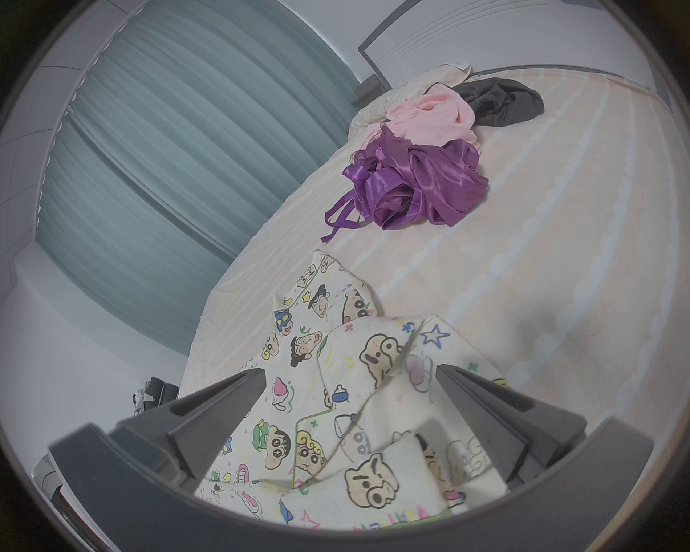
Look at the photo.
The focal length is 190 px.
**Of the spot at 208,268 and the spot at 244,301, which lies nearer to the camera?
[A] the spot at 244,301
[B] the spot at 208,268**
[A] the spot at 244,301

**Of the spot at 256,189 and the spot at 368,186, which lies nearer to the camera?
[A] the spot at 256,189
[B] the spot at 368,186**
[B] the spot at 368,186

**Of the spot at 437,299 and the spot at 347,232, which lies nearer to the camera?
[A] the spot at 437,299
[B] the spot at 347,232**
[A] the spot at 437,299

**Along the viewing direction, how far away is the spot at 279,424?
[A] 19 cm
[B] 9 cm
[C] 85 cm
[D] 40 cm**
[A] 19 cm

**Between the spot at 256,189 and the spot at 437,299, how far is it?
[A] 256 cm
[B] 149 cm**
[B] 149 cm

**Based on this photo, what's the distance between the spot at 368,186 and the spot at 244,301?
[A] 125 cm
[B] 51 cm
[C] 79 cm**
[B] 51 cm

